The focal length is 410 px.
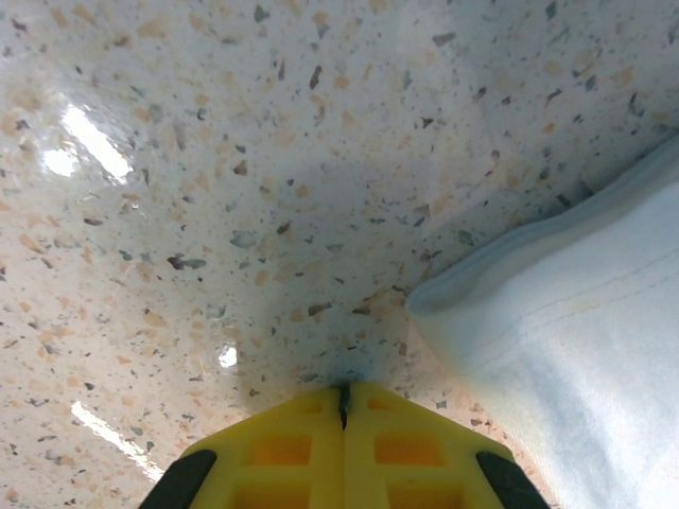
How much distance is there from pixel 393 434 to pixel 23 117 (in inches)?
3.01

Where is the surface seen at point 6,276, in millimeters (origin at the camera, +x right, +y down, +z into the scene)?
(-59, 4, 72)

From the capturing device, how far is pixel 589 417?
9.5cm

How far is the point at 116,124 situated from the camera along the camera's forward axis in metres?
0.063

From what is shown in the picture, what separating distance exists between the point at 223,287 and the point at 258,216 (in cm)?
1.6

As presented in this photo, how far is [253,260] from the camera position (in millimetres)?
75

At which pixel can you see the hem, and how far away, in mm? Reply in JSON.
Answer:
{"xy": [573, 350], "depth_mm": 86}

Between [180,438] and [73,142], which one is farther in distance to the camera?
[180,438]

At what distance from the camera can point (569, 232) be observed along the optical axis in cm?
7.6

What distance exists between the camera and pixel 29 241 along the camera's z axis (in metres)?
0.070

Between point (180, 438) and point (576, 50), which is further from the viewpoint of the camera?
point (180, 438)

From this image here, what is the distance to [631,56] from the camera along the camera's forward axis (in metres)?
0.066

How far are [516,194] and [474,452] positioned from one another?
1.74 inches

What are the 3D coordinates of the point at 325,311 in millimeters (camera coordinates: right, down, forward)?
(-3, 11, 81)

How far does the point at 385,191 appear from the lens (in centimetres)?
7.2

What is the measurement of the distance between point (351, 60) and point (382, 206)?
24 millimetres

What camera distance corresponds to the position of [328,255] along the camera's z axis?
0.076m
